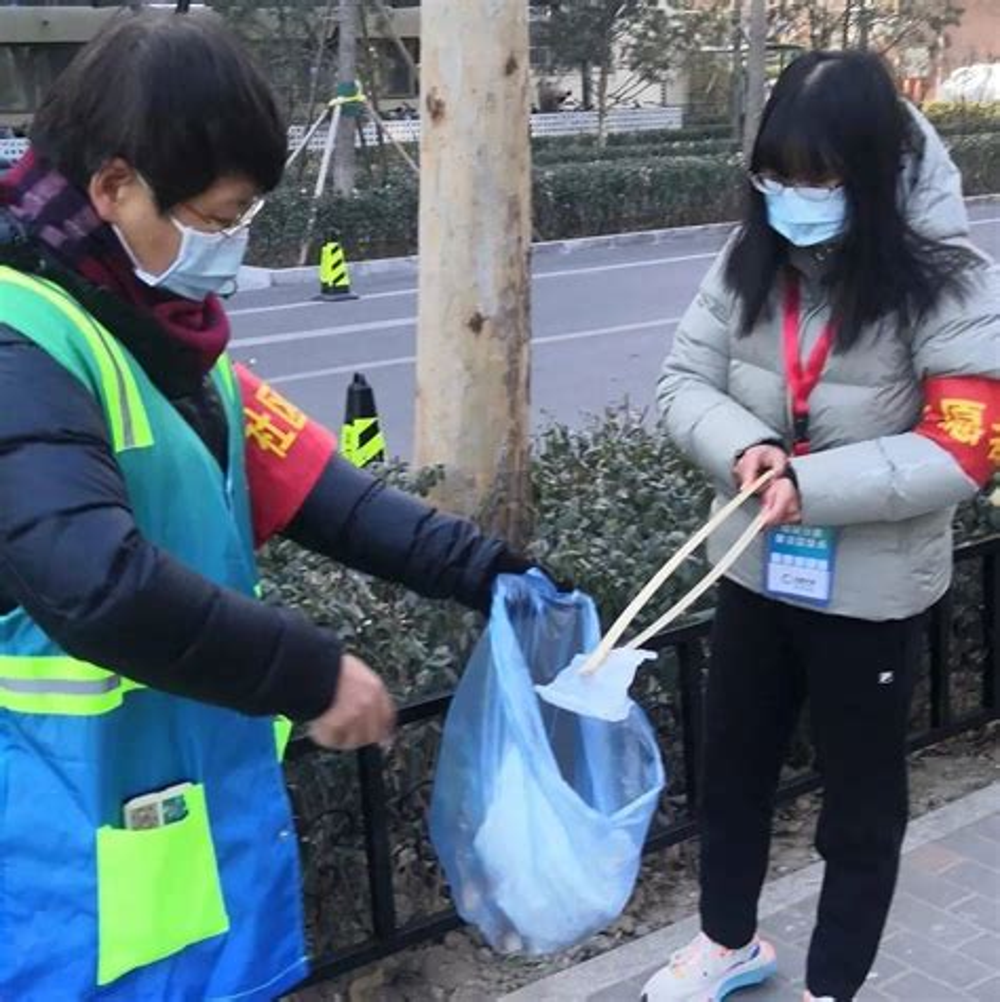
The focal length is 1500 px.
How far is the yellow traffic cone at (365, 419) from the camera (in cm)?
609.0
